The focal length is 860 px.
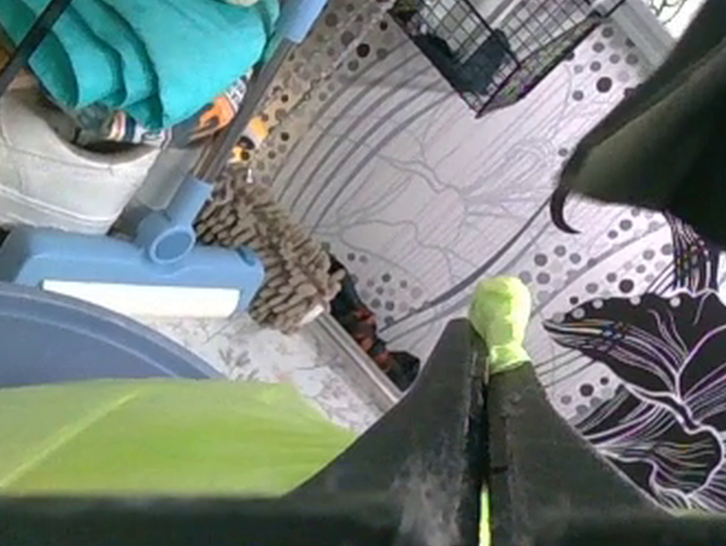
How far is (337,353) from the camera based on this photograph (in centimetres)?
90.9

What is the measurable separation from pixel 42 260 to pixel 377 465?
620 millimetres

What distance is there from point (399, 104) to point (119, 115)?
0.431 metres

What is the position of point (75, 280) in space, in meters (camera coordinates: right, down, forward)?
(-0.214, 0.005, 0.687)

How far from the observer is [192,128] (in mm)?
613

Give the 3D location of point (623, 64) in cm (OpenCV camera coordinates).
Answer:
(25.8, -20.7, 81.8)

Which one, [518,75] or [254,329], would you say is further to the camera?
[254,329]

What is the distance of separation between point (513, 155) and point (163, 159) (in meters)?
0.369

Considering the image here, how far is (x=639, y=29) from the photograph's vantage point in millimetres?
787

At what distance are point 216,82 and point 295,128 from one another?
416 millimetres

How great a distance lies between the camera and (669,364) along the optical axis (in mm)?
879

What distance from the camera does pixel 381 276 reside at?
100.0 centimetres

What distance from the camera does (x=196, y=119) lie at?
60.5 centimetres

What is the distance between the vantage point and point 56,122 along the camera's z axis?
25.74 inches

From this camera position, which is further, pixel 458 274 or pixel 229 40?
pixel 458 274

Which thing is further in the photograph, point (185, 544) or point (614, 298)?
point (614, 298)

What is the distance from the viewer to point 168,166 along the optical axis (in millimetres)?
711
